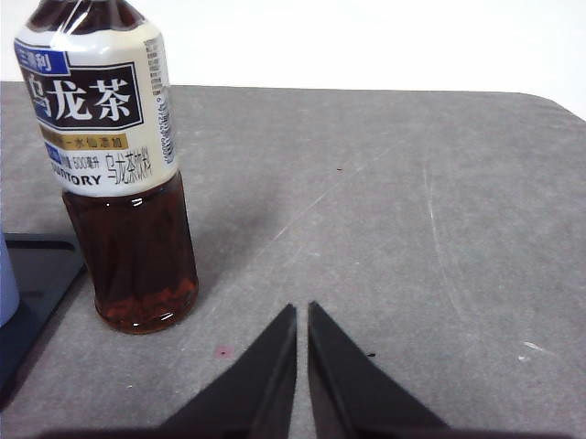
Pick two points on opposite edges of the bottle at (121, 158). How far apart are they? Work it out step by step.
Real span ≈ 5.8 cm
Edges: (57, 178), (173, 143)
Span in the image = √((173 − 57)² + (178 − 143)²) = 121 px
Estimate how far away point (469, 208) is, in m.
0.40
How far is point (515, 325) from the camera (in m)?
0.28
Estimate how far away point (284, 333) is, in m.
0.10
